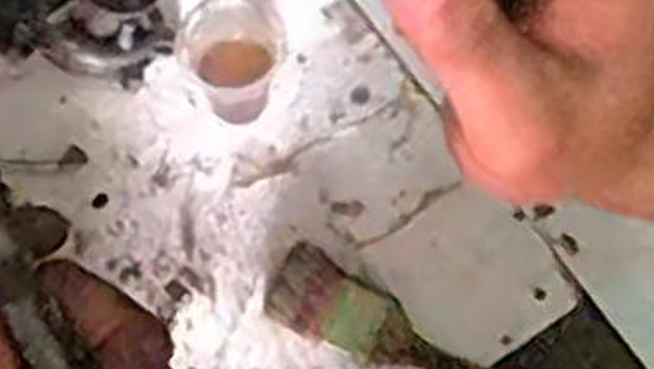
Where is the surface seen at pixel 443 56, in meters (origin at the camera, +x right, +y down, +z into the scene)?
(0.025, -0.027, 0.260)

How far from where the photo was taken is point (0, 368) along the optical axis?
0.842ft

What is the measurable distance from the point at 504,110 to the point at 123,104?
1.981ft

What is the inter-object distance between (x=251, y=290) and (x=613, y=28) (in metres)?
0.55

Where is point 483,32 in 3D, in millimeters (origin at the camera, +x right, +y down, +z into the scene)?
(33, -33, 260)

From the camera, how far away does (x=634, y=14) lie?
27.8cm

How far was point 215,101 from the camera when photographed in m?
0.82

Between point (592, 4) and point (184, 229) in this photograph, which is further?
point (184, 229)

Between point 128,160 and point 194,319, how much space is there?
4.75 inches

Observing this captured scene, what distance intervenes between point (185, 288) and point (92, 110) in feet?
0.47

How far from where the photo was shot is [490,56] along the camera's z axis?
0.26 meters

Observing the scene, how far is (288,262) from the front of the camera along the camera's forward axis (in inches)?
30.90

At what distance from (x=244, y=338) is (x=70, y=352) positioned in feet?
1.69

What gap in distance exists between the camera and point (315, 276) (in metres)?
0.79

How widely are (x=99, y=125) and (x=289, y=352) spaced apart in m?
0.21

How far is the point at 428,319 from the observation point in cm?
78.9

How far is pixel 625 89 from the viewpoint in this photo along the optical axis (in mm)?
282

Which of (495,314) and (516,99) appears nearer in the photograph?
(516,99)

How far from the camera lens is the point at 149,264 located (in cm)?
81.3

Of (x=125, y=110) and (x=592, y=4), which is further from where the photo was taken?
(x=125, y=110)

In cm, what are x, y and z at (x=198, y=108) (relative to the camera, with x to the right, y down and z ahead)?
(-8.9, -5.3, 84.2)
